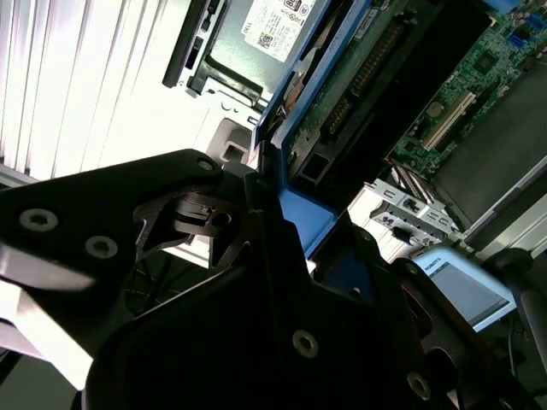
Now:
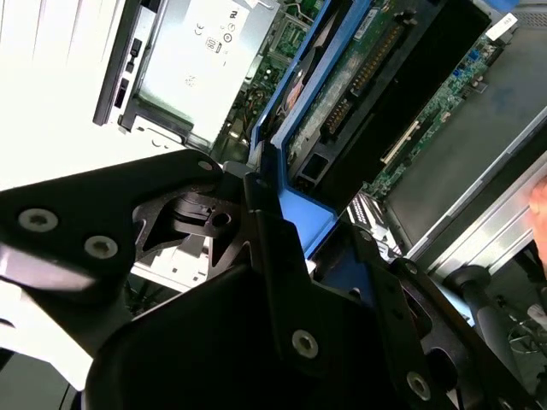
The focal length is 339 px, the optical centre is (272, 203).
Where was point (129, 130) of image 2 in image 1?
[199, 92]
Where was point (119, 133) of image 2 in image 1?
[187, 97]
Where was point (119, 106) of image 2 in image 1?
[190, 67]
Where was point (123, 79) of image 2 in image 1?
[197, 38]
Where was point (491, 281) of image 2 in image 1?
[533, 264]
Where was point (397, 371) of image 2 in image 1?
on the gripper
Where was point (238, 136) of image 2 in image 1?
hidden
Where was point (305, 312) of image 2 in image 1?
on the gripper
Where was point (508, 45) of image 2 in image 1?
out of view
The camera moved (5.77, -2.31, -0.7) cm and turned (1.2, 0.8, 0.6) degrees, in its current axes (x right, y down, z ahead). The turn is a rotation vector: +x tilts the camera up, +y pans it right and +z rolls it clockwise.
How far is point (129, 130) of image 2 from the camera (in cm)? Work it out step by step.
Match in image 1: (199, 92)
Lens distortion: small
With the camera's turn undone = (199, 92) rotated by (-1.2, -0.8, -0.6) degrees = (193, 100)
Parallax in x = 193 - 129 = 64 px
Pixels from centre = 193 - 272 = -79 px
Depth = (focal length * move right - pixels from centre * move ahead) / parallax = (339 * 5.77 - (-79) * (-0.7)) / 64 = (1956.03 - 55.3) / 64 = 1900.73 / 64 = 29.7 cm
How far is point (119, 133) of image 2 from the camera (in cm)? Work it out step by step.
Match in image 1: (187, 97)
Lens distortion: small
With the camera's turn undone = (187, 97) rotated by (-1.2, -0.8, -0.6) degrees = (181, 105)
Parallax in x = 181 - 119 = 62 px
Pixels from centre = 181 - 272 = -91 px
Depth = (focal length * move right - pixels from centre * move ahead) / parallax = (339 * 5.77 - (-91) * (-0.7)) / 62 = (1956.03 - 63.7) / 62 = 1892.33 / 62 = 30.5 cm
